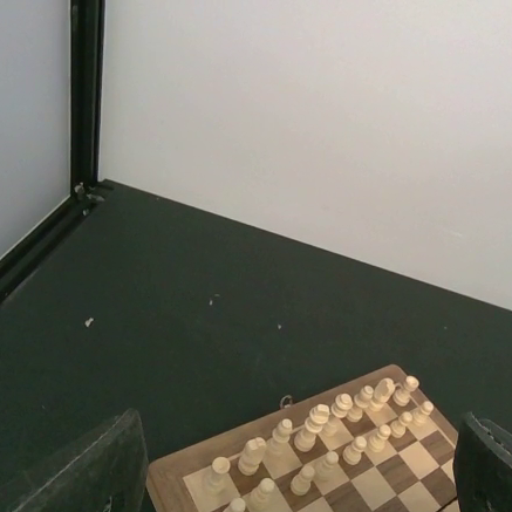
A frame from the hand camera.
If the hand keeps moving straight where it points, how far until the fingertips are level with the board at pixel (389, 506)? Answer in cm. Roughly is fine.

Around 19 centimeters forward.

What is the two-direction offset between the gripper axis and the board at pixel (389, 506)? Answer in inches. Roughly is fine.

Shift 3 inches right and 10 inches down.

